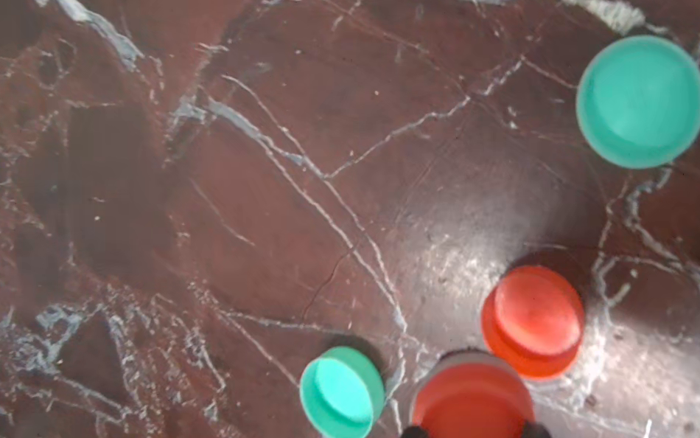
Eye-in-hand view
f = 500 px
camera to the spot at (616, 15) longer than camera to the spot at (107, 430)? Write 1 for yes and 0 for no.
0
the depth at the spot at (423, 327)?
14.9 centimetres.
Is distance camera to the spot at (557, 117) smaller than 5.4 centimetres? Write 1 for yes and 0 for no.
0
Say the depth of the spot at (96, 274).
23.0 centimetres.
Tell me whether the spot at (625, 408) is closer to the camera than the spot at (63, 188). Write 1 for yes and 0 for no.
1
Find the distance between the spot at (625, 408) and the spot at (616, 15).
9.2 centimetres.
What distance is there between the spot at (107, 430) and the spot at (423, 327)?
16.7 centimetres.
Kindly provide the distance between the spot at (557, 117) and the spot at (63, 188).
19.7 centimetres.
